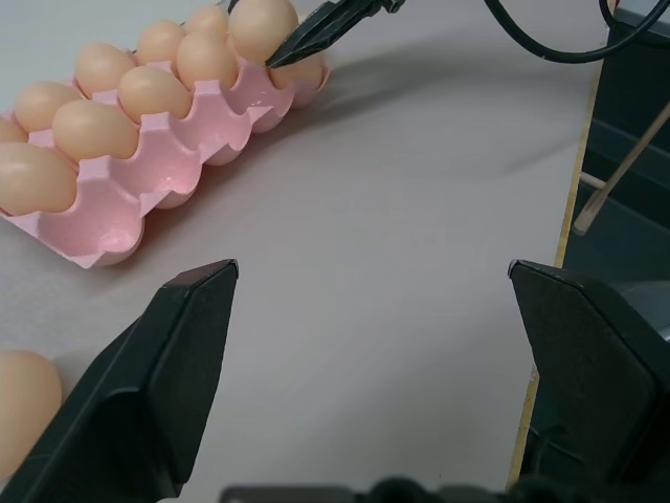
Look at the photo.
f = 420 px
1. distance from the spot at pixel (139,291) to the spot at pixel (332,222)?
1) 30.5 centimetres 2) 18.5 centimetres 3) 11.2 centimetres 4) 50.3 centimetres
3
2. What's the distance from my viewpoint to the spot at pixel (295,57)?
1) 56.9 centimetres 2) 26.3 centimetres 3) 123.1 centimetres 4) 266.2 centimetres
2
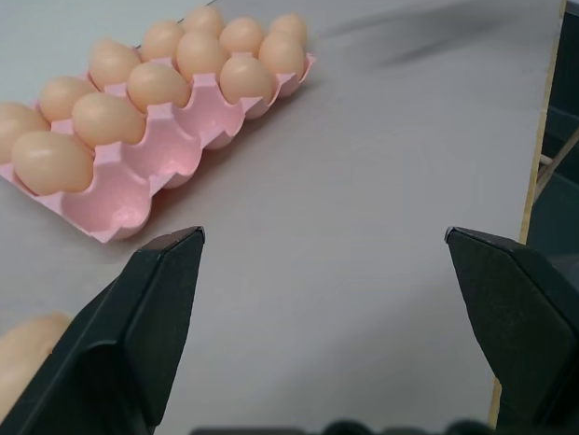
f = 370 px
3. distance from the spot at pixel (34,346) to the spot at pixel (125,412)?
1) 19.8 centimetres 2) 12.5 centimetres
2
4. What's the distance from my viewpoint to the spot at pixel (16,171)?
1) 21.4 centimetres 2) 12.5 centimetres
1
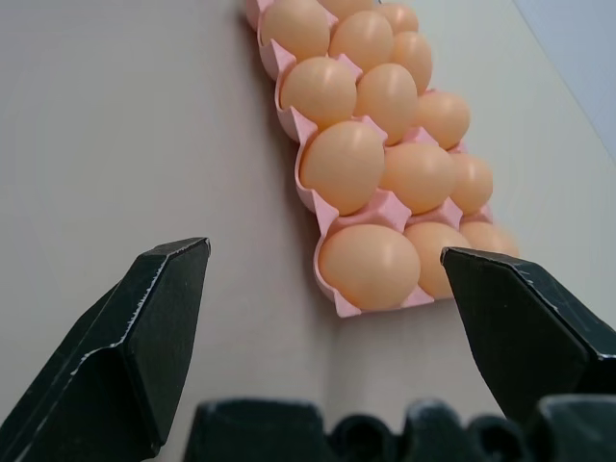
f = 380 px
5. distance from the spot at pixel (472,241) to the spot at pixel (418,148)?
1) 12.0 centimetres 2) 4.4 centimetres 3) 8.6 centimetres 4) 6.1 centimetres
4
6. What's the distance from my viewpoint to the spot at pixel (472,241)?
1) 21.4 centimetres 2) 11.1 centimetres 3) 2.9 centimetres 4) 5.7 centimetres
1
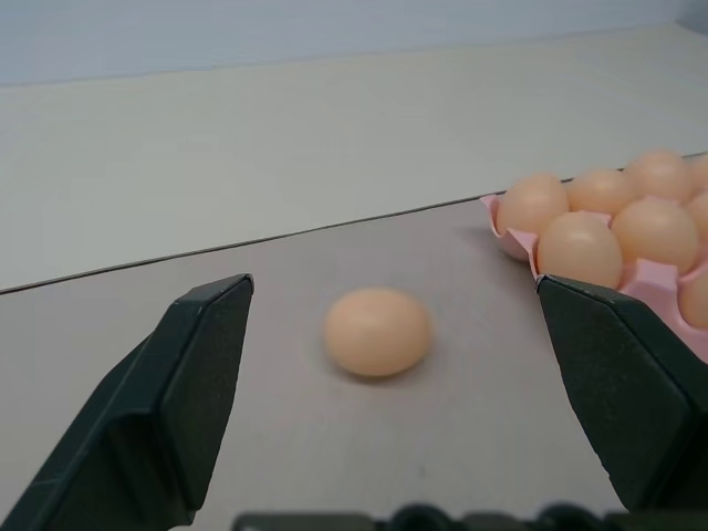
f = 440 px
7. distance from the spot at pixel (462,378) to the spot at pixel (181,443)?
1) 15.5 centimetres 2) 7.7 centimetres 3) 3.8 centimetres 4) 1.9 centimetres
1
8. What's the distance from my viewpoint to the spot at pixel (324,241)?
1) 27.6 centimetres 2) 41.7 centimetres 3) 18.2 centimetres 4) 12.0 centimetres
1
